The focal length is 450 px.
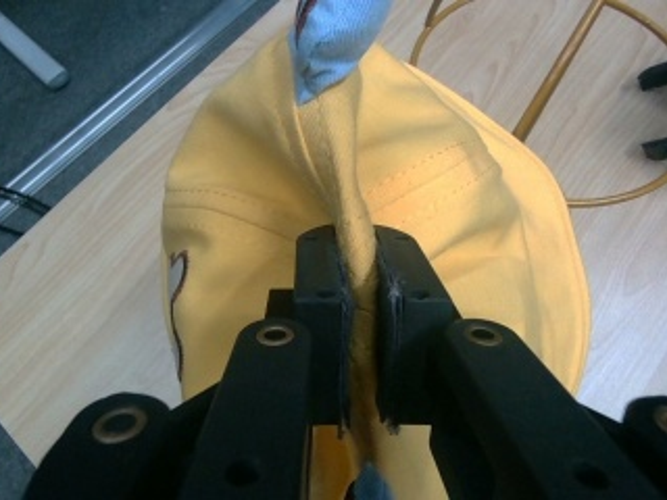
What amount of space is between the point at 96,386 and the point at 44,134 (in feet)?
3.647

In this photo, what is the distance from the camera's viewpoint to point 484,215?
0.474 ft

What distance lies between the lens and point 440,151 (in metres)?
0.143

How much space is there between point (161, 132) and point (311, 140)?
422 mm

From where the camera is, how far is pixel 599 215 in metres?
0.428

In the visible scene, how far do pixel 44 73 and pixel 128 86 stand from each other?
24.2 cm

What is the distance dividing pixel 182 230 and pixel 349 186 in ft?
0.233

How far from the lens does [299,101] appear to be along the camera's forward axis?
107 millimetres

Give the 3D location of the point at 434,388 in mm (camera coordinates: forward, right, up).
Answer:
(80, 18, -24)

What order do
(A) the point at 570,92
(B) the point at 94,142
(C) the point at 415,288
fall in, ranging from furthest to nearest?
1. (B) the point at 94,142
2. (A) the point at 570,92
3. (C) the point at 415,288

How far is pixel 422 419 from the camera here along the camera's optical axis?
85 mm

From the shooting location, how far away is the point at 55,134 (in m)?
1.211

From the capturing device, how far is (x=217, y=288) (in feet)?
0.449

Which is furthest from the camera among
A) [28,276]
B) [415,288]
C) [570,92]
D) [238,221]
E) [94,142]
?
[94,142]

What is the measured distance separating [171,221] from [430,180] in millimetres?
86

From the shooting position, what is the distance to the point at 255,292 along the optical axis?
134 mm

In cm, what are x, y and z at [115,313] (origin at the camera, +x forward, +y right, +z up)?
(40.8, -20.2, -5.9)

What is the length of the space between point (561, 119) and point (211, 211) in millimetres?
437

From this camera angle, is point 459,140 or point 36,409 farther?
point 36,409

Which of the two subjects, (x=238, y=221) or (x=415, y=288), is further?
(x=238, y=221)

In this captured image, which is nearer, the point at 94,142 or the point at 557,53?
the point at 557,53

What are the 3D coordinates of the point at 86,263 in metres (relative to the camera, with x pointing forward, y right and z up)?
(0.425, -0.240, -0.013)

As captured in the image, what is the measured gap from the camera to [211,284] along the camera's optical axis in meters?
0.137
